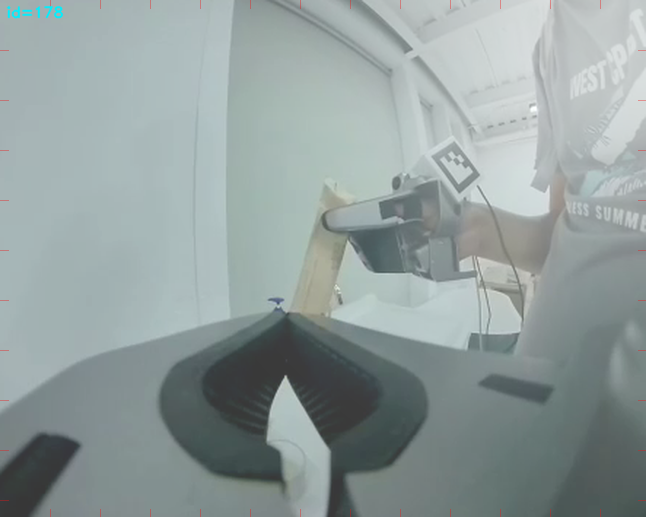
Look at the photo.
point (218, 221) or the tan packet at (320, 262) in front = The tan packet at (320, 262).
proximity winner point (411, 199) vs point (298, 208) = Point (411, 199).
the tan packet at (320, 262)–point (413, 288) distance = 176.2 centimeters.
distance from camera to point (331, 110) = 106.1 centimeters.
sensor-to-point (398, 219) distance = 22.0 centimeters.
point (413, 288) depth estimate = 182.6 centimeters.
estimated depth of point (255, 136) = 77.3 centimeters.
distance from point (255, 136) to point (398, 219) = 79.4 centimeters.
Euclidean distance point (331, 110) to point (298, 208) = 63.2 centimeters.
